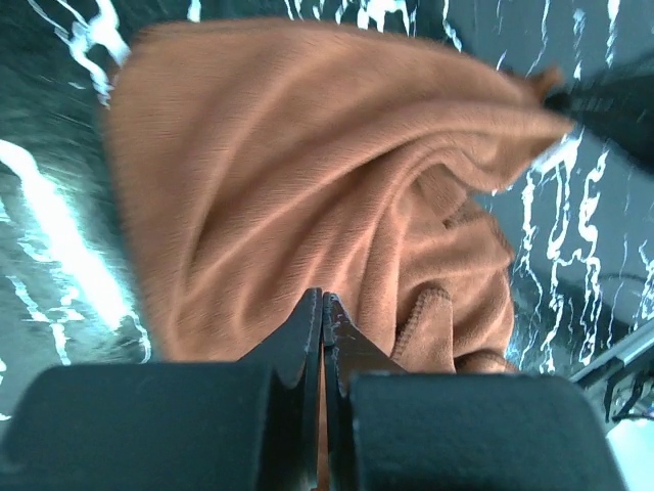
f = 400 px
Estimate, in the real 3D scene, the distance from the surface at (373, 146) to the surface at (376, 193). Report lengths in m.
0.024
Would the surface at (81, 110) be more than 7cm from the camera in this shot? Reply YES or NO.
YES
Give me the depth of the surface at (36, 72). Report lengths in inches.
6.0
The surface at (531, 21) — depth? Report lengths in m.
0.248
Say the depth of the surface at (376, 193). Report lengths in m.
0.209
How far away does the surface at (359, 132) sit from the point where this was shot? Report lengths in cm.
20.3
